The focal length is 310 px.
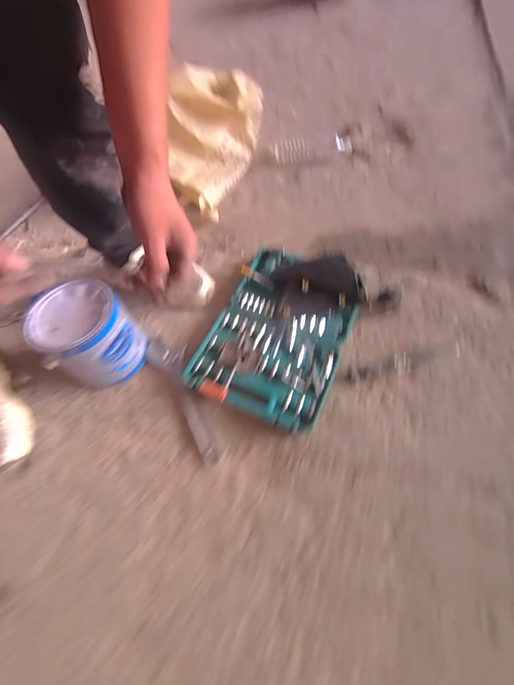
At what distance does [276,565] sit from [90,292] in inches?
21.63

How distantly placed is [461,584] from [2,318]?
102.2cm

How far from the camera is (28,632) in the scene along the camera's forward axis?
45.4cm

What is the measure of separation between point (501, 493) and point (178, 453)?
0.55 m

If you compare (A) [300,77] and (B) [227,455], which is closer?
(B) [227,455]

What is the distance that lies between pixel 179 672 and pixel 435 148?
4.551ft

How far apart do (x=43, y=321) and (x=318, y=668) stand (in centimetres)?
66.6

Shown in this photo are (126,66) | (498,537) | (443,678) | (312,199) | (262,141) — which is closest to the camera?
(126,66)

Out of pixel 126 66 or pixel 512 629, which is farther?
pixel 512 629

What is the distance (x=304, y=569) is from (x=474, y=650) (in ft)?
0.77

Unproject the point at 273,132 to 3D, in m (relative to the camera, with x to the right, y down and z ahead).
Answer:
(0.057, -0.729, 1.072)

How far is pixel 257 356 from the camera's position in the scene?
62.1 cm

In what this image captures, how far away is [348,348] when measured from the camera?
651 millimetres

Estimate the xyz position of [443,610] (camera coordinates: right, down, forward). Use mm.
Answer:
(259, 372, 429)

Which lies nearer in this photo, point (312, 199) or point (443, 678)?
point (443, 678)

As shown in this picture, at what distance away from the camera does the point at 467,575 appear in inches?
17.41

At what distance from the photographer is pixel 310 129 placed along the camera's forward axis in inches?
41.36

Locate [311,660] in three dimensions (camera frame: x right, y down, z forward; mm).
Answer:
(74, 430, 418)

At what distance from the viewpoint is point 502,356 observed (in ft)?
2.09

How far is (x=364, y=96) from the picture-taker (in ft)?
3.79

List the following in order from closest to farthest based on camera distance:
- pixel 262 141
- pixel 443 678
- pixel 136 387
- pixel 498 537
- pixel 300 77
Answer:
1. pixel 443 678
2. pixel 498 537
3. pixel 136 387
4. pixel 262 141
5. pixel 300 77

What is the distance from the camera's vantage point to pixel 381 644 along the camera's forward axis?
0.42 metres

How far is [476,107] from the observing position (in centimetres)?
101.8
